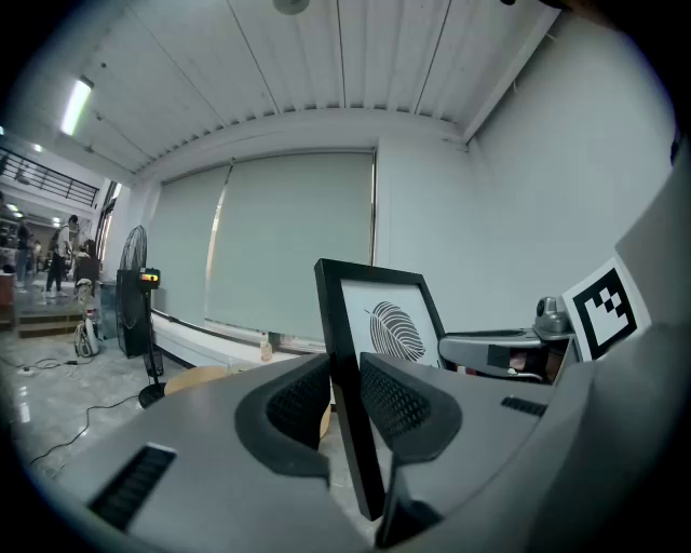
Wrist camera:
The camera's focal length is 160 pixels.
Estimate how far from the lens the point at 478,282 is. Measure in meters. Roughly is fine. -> The camera is 1.42 m from the point at 478,282.
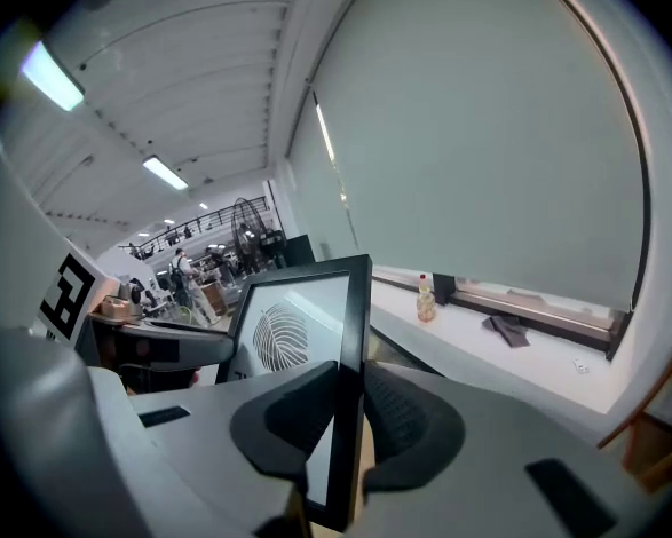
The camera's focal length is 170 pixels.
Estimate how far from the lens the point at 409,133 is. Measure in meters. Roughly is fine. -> The camera is 0.84 m from the point at 409,133.
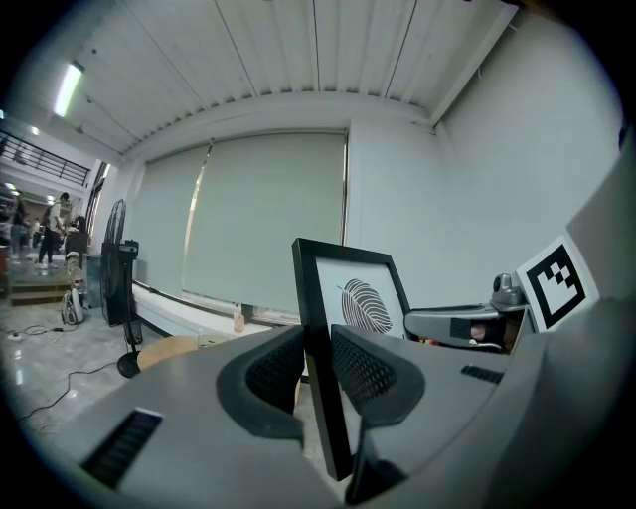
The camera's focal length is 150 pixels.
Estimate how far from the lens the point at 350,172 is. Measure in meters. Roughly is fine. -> The camera is 1.48 m from the point at 350,172.
